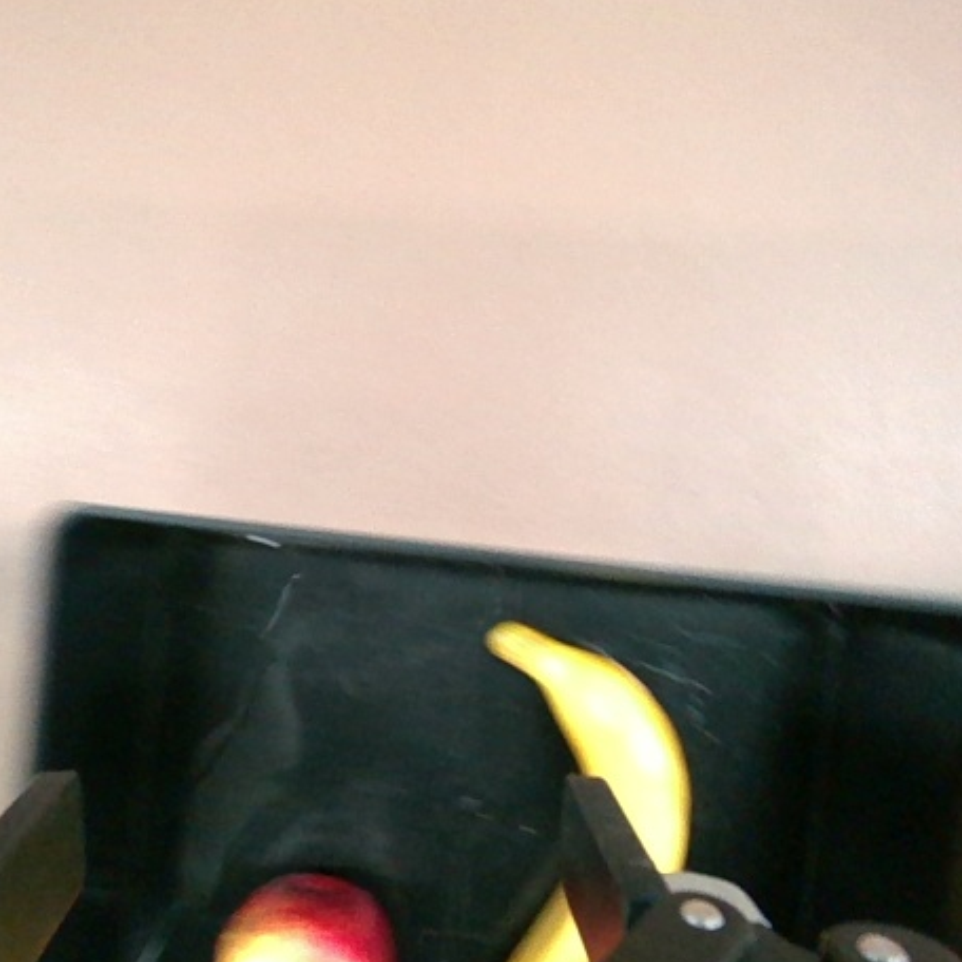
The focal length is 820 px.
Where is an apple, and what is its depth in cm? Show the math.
Position in the image: (309, 944)
Opposite edges: (218, 940), (393, 940)
Apparent size = 393 - 218 = 175 px
True size: about 7.2 cm
Depth = focal length * true size / apparent size = 820 * 7.2 / 175 = 33.7 cm
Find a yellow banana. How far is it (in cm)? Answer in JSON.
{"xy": [623, 739], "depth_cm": 32.4}
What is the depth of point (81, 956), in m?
0.337
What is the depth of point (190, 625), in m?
0.374
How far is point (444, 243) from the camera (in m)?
0.364
